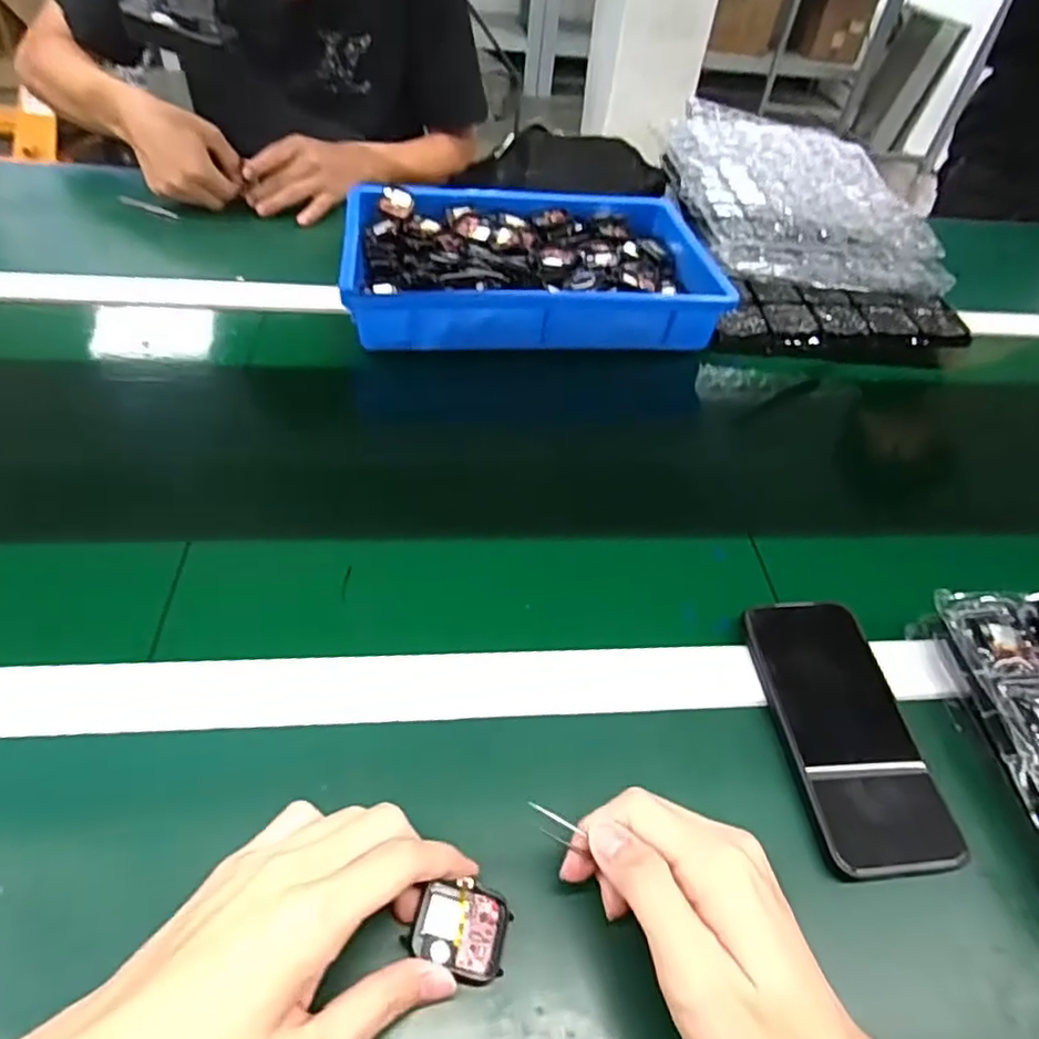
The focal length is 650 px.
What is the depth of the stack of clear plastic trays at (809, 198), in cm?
80.2
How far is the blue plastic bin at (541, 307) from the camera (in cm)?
69.7
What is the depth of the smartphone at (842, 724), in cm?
38.8
